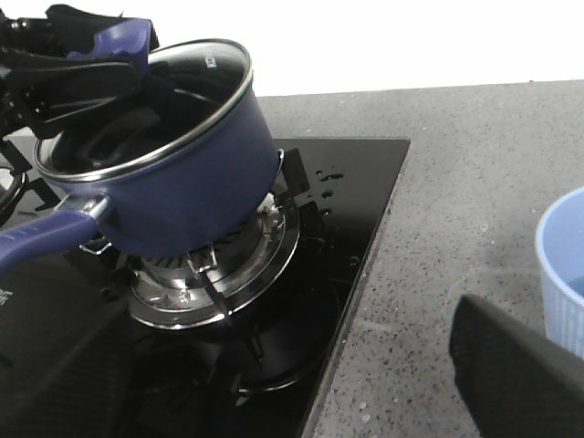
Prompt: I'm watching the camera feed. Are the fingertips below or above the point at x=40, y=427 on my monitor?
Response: above

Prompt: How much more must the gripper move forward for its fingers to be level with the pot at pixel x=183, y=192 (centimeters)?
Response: about 16.3 cm

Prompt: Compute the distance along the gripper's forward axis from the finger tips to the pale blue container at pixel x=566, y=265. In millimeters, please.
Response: about 111 mm

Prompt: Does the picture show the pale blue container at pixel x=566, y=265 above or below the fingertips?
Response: above

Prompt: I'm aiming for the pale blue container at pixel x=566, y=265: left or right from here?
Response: right

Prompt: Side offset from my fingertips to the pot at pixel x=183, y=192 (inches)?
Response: left 2.6 in

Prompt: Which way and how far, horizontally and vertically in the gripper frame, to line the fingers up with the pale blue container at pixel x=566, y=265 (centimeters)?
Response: right 14.3 cm, down 4.0 cm

